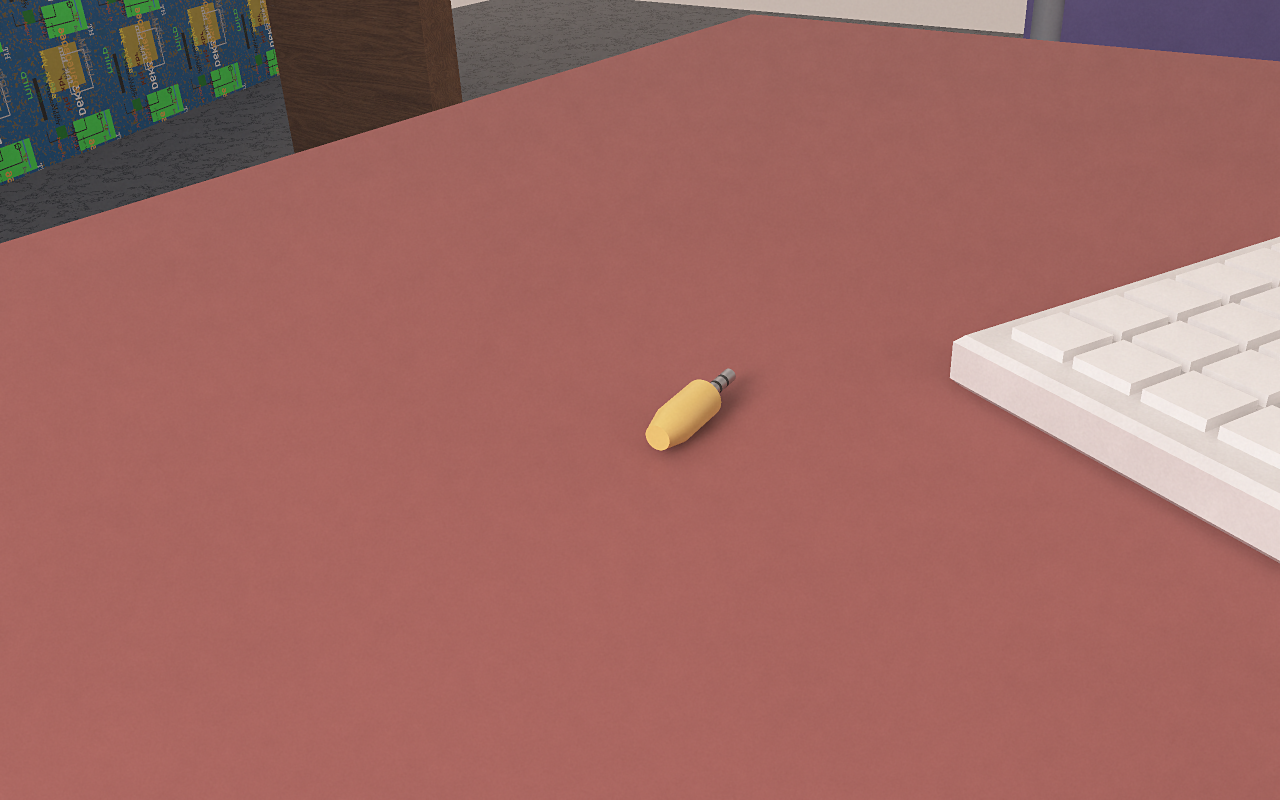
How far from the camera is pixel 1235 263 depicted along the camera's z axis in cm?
30.5

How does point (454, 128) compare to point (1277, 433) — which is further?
point (454, 128)

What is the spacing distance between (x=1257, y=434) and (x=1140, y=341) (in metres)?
0.045

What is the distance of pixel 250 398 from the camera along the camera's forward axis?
299 mm

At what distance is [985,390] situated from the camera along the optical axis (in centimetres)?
27.7

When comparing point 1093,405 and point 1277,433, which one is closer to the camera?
point 1277,433

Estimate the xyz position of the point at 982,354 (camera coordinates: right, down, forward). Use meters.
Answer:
(0.082, -0.011, 0.275)

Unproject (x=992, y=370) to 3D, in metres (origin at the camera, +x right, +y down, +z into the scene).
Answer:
(0.083, -0.007, 0.273)

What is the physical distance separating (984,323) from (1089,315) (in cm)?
4.1

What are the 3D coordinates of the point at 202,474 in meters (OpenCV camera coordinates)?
(-0.101, 0.017, 0.266)

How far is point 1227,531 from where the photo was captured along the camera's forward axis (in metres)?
0.225

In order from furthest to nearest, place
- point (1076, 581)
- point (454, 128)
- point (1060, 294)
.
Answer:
point (454, 128) → point (1060, 294) → point (1076, 581)

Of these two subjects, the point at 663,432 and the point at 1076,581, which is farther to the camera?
the point at 663,432

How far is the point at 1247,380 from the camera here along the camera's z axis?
24.8 cm

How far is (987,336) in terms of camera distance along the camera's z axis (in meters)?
0.279

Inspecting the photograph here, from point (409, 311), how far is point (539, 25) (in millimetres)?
4922

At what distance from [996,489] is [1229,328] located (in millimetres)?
76

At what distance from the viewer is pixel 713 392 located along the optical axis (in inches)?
10.75

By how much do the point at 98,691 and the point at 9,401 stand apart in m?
0.134

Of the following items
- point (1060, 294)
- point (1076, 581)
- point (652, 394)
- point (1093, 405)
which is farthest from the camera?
point (1060, 294)

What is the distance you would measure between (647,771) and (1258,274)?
21.9cm

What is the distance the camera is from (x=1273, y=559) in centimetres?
22.0

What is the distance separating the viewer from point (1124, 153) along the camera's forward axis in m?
0.449
